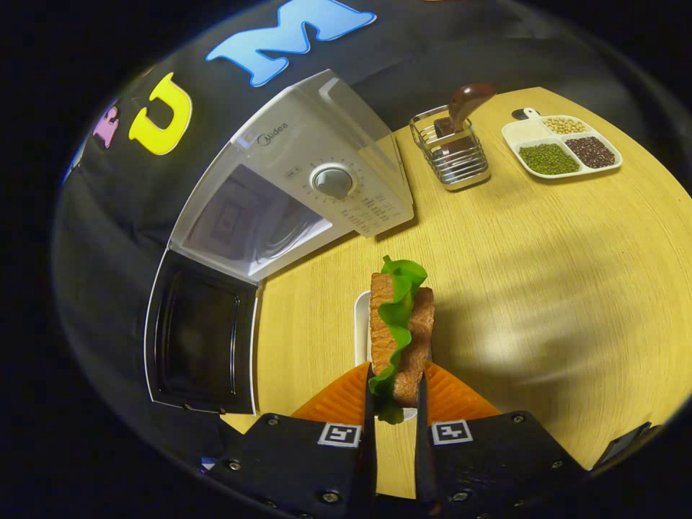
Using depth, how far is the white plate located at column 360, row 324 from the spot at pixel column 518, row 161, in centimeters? 31.4
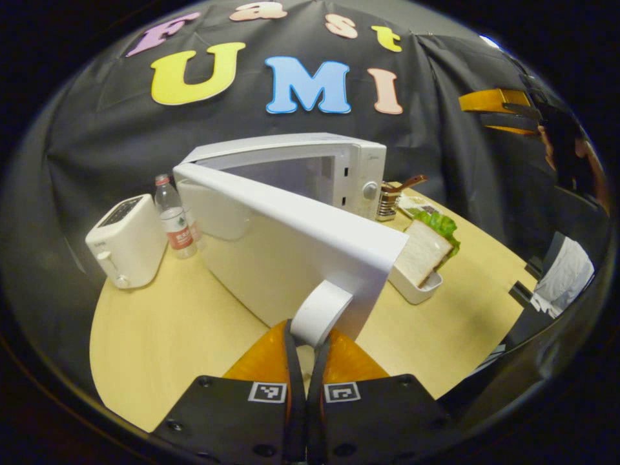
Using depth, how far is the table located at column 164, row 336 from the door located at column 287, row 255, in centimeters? 34.5
